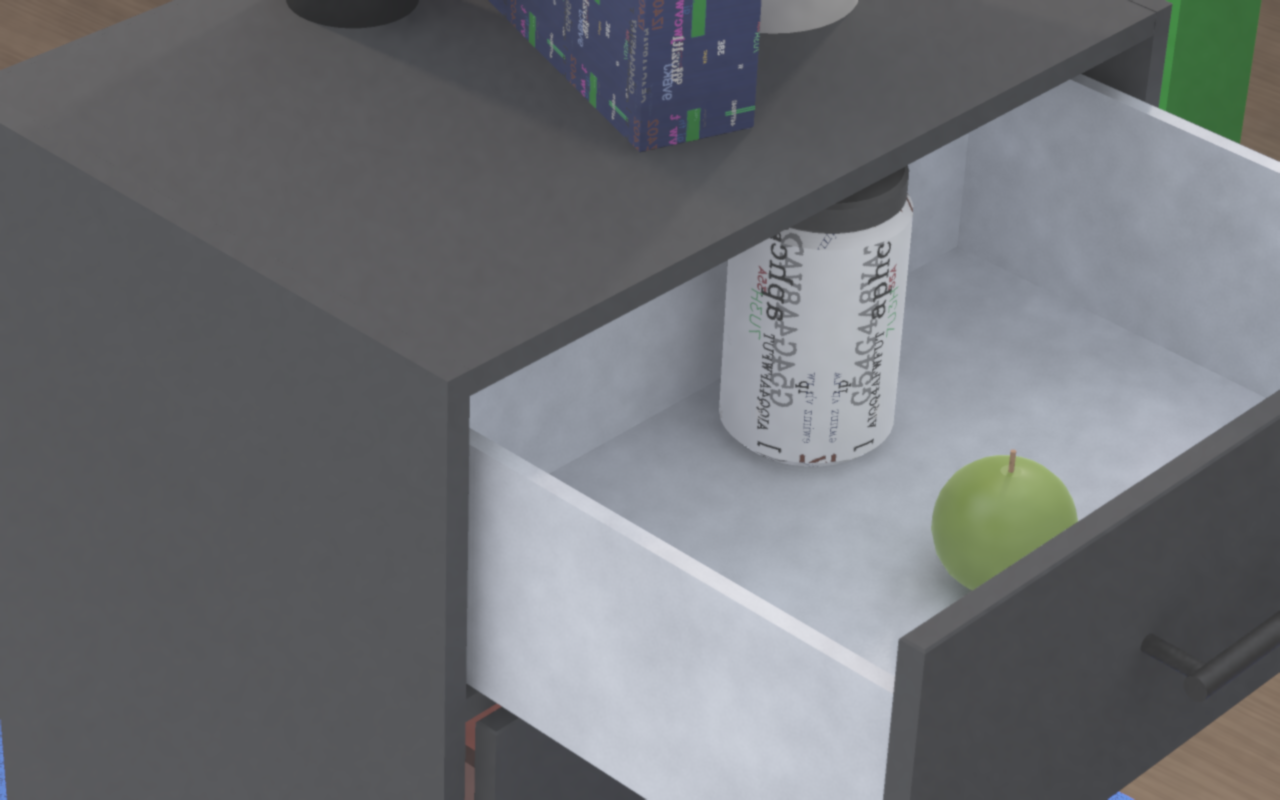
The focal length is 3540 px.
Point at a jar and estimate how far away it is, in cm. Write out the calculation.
Location: (819, 330)
Edges: (725, 304), (902, 320)
Span in pixels = sqrt((902 - 725)^2 + (320 - 304)^2) = 178 px
Physical span ≈ 7.7 cm
Depth = focal length * physical span / span in pixels = 3540 * 7.7 / 178 = 153.1 cm
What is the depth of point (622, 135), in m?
1.494
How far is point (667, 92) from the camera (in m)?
1.471
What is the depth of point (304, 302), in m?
1.376
